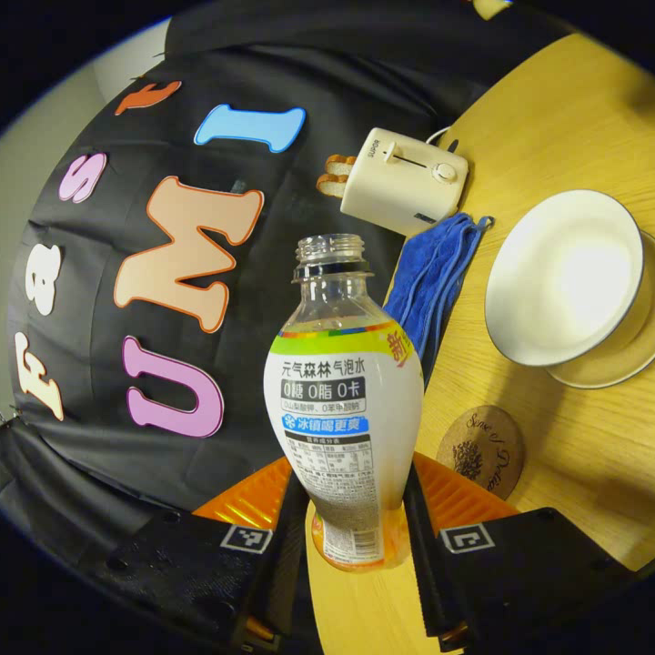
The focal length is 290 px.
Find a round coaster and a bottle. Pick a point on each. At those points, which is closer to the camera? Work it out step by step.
Round coaster: at (480, 442), depth ≈ 17.5 cm
Bottle: at (343, 367), depth ≈ 8.2 cm
Comparison: 8.2 < 17.5
Closer: bottle
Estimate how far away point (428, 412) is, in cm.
27.1
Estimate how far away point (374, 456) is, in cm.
8.5
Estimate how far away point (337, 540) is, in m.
0.10
